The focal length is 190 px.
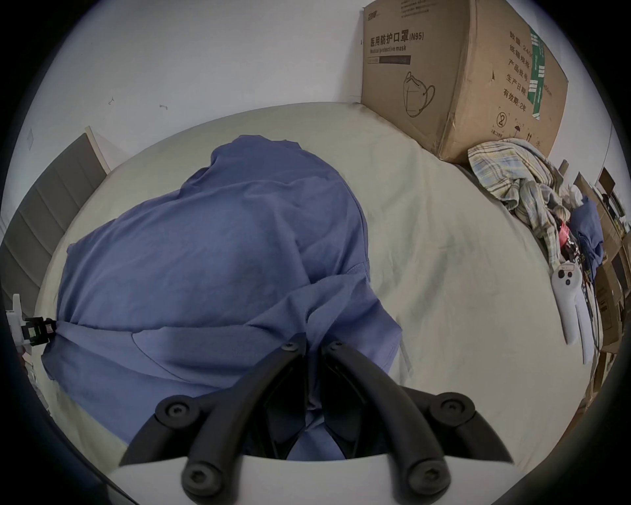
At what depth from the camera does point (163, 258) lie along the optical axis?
165 millimetres

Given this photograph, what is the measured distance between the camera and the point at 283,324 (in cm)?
11.7

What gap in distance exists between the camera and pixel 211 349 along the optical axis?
104mm

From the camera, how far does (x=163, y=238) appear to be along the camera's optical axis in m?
0.181

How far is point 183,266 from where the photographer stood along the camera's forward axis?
0.159 m

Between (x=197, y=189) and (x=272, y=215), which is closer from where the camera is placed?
(x=272, y=215)

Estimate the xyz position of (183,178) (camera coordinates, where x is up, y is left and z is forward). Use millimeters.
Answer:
(140, 250, 278)

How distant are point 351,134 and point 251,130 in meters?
0.265

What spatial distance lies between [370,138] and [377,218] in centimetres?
25.4

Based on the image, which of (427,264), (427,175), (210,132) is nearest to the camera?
(427,264)

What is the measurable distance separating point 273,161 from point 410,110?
1.326 ft

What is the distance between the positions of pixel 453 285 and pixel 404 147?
30.7 centimetres

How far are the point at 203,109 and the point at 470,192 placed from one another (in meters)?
1.013

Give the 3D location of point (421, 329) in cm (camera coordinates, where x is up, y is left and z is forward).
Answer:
(-6.0, -8.3, 12.4)

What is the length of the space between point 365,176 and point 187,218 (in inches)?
9.57

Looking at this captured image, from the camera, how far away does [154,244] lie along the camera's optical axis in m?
0.175

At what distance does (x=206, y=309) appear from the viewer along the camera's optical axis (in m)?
0.135

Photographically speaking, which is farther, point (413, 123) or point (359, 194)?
point (413, 123)

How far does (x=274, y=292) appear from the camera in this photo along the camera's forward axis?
0.143 metres

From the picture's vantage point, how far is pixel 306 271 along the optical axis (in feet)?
0.487

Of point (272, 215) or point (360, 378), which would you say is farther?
point (272, 215)

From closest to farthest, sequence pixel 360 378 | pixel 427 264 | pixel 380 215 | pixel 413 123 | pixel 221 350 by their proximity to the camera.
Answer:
pixel 360 378 < pixel 221 350 < pixel 427 264 < pixel 380 215 < pixel 413 123

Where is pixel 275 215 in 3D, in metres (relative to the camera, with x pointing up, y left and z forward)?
(0.037, 0.040, 0.177)
